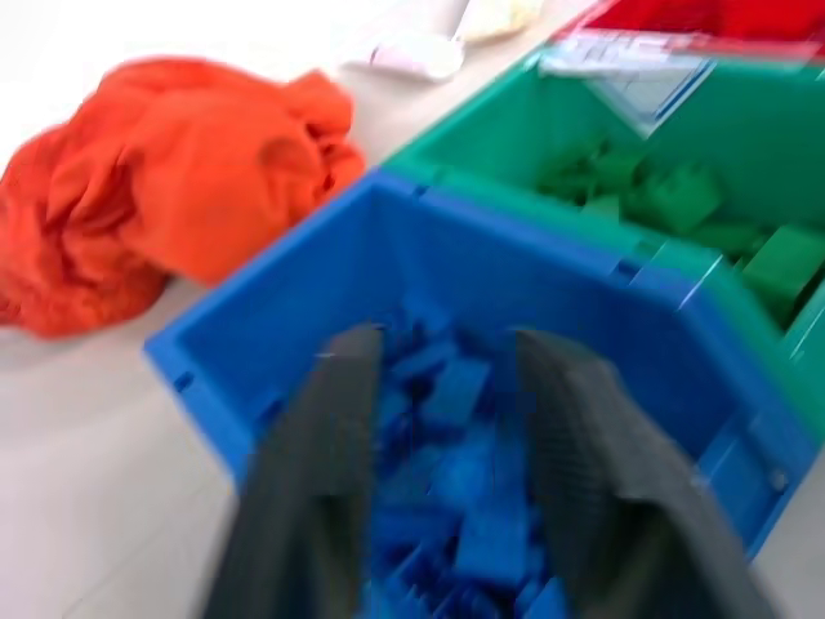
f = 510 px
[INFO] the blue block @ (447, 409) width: 2 centimetres.
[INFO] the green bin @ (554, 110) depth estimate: 29 centimetres.
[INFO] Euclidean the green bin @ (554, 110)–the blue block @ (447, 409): 18 centimetres.
